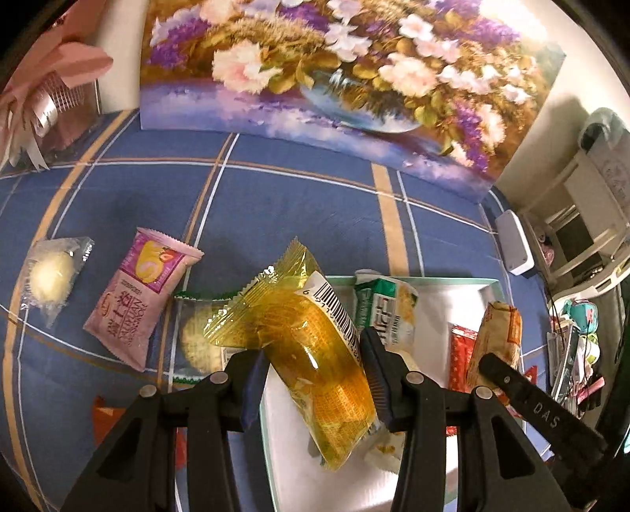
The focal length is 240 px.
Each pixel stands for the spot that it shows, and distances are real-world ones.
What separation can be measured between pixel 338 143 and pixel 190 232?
22.6 centimetres

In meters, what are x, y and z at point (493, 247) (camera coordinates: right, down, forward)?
(0.309, -0.040, 0.332)

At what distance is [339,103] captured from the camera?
0.831 ft

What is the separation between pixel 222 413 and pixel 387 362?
63mm

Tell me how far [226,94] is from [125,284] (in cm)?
25.4

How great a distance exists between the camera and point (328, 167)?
29.2 centimetres

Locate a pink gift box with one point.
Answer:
(47, 91)

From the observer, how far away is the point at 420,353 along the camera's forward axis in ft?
0.685

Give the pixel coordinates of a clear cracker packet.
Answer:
(201, 335)

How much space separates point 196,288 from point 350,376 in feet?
0.472

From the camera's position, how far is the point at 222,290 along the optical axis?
0.190m

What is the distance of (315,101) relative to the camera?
0.251 m

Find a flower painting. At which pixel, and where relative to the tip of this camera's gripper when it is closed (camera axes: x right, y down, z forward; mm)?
[334,79], offset (25, -267, 95)

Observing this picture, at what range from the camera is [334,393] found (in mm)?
102

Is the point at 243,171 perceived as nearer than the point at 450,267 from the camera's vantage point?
Yes

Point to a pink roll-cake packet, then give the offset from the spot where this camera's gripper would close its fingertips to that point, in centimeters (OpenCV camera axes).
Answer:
(138, 295), offset (-12.4, -1.7, 0.7)

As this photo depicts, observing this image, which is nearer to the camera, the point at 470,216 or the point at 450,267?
the point at 450,267

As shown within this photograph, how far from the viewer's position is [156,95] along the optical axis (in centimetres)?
21.0

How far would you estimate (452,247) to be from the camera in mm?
294

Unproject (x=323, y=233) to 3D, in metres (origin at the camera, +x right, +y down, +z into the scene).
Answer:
(0.009, -0.037, 0.242)

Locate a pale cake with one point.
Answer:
(51,276)

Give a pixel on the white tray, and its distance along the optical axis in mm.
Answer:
[464,288], 251 mm

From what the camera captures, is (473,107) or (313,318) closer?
(313,318)
